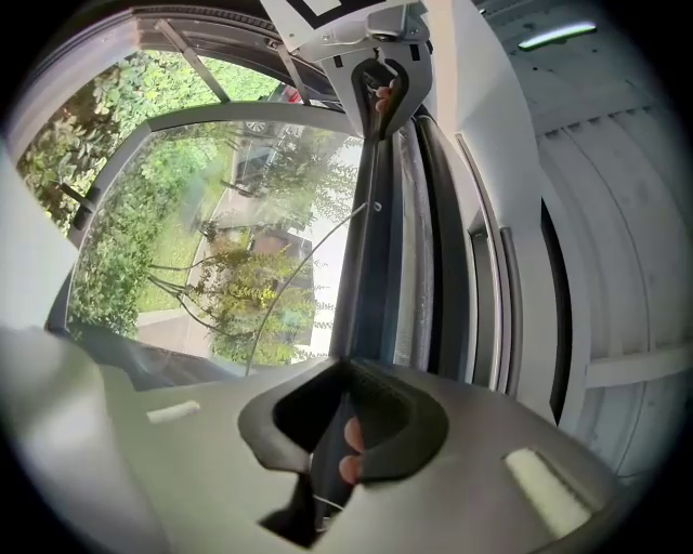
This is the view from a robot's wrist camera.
Is point (x=492, y=352) at a shallower depth than point (x=479, y=235)? (Y/N)
Y
So how far is point (x=492, y=352) from point (x=482, y=361)?
5.9 centimetres
I need to know if point (x=482, y=361) is closer than 30 centimetres to the camera. (Y/N)
N
